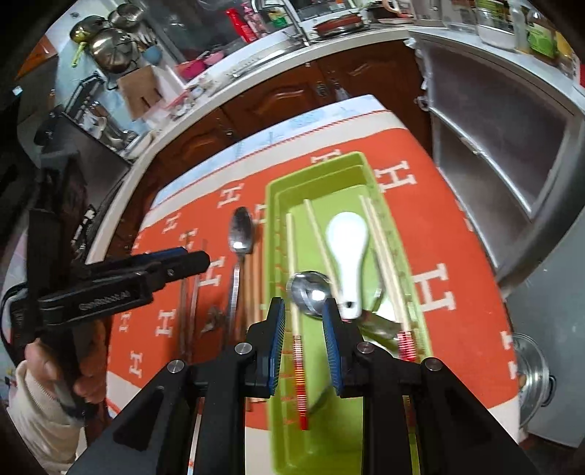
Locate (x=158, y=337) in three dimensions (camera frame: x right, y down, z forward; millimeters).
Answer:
(-223, 135, 281)

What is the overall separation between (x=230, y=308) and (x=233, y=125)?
2.346 feet

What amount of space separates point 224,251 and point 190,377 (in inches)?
10.05

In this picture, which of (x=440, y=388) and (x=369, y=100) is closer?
(x=440, y=388)

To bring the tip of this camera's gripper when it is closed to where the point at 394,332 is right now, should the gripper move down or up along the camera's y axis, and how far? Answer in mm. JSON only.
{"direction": "down", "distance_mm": 23}

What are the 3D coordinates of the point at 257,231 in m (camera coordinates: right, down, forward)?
(-0.058, -0.026, 0.295)

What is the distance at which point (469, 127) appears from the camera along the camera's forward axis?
0.453 metres

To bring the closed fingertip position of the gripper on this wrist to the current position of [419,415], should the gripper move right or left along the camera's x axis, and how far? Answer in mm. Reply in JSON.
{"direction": "right", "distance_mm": 36}

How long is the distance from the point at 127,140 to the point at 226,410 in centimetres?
127.1

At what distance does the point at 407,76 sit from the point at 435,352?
2.869 feet

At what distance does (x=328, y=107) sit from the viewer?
0.426m

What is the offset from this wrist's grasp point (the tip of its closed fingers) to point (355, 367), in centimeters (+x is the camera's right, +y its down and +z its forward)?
(1.9, 0.6, -5.7)

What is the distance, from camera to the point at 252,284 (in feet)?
0.832

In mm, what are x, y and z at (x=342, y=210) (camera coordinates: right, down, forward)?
(47, -46, 253)

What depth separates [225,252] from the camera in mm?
304

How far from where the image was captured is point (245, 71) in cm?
84.1

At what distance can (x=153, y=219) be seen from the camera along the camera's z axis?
50.2 cm

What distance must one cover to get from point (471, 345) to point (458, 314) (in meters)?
0.031

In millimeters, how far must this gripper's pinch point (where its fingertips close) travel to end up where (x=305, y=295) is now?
68

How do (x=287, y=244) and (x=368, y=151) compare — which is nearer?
(x=287, y=244)

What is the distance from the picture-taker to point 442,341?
14.7cm

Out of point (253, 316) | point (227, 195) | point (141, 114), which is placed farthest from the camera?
point (141, 114)

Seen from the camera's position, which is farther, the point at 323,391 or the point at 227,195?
the point at 227,195

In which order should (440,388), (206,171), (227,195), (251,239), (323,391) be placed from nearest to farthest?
(440,388), (323,391), (251,239), (227,195), (206,171)

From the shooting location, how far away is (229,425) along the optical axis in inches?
1.71

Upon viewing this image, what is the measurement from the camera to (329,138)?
13.58 inches

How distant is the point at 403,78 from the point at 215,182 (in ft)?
2.444
